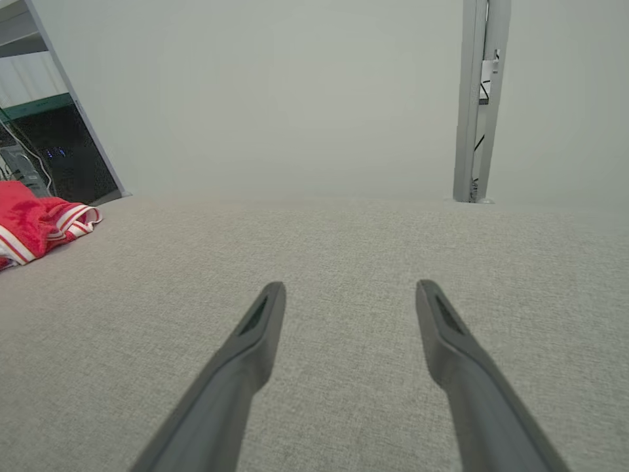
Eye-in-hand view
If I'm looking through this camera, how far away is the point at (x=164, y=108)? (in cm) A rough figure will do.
About 83 centimetres.
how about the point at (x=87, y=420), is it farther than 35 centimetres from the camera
no
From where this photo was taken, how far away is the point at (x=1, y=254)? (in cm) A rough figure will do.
Somewhere near 40 centimetres.
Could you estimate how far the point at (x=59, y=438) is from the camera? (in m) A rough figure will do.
Roughly 0.19 metres.
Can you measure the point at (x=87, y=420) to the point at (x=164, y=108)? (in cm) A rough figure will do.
Just about 79 centimetres.
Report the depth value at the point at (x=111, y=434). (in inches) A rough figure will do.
Looks like 7 inches.
